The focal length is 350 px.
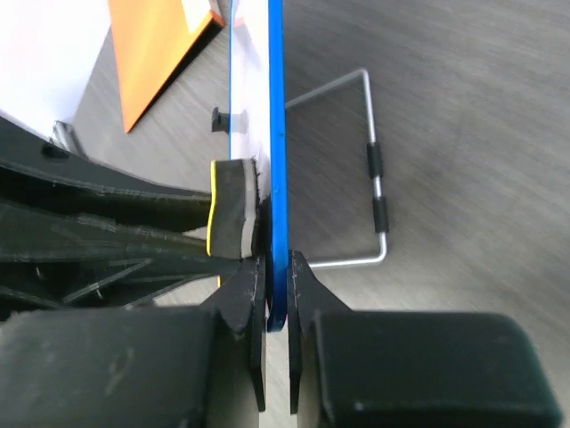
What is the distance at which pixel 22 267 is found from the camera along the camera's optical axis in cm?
13.1

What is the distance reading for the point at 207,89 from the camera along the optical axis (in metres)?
0.418

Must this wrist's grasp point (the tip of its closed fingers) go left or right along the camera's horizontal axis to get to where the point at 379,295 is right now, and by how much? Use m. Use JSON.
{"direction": "right", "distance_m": 0.071}

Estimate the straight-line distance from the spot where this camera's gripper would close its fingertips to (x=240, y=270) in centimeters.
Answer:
3.9

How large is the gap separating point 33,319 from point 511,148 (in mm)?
247

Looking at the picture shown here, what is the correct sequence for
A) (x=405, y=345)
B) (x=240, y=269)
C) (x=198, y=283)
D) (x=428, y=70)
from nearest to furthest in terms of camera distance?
(x=405, y=345) → (x=240, y=269) → (x=428, y=70) → (x=198, y=283)

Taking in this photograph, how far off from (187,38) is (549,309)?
44.4 cm

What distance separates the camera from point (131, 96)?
531 millimetres

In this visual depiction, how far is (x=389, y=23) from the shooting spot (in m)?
0.274

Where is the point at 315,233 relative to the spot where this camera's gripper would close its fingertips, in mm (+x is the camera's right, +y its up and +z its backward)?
(28, 2, -146)

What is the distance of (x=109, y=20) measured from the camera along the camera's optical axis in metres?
0.667

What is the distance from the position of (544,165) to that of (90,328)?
0.792 feet

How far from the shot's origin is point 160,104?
483 mm

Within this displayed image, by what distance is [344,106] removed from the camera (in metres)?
0.291

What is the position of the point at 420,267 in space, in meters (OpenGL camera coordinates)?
(0.092, -0.037, -0.238)

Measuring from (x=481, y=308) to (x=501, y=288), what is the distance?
0.017m

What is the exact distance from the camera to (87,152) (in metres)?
0.626

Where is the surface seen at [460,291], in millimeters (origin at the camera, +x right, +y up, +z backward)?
(111, -49, -221)

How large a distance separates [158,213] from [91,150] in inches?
22.55

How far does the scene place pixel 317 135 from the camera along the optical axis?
306 mm

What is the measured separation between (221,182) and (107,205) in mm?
50

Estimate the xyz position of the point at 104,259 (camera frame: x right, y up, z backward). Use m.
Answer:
(-0.073, -0.019, -0.140)

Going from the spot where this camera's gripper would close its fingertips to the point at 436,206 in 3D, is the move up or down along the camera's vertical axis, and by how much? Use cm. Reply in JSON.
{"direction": "up", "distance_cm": 2.3}

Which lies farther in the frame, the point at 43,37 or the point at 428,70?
the point at 43,37

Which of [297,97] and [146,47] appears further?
[146,47]

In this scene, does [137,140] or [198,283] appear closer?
[198,283]

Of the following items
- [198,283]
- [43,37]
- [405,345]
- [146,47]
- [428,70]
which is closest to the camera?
[405,345]
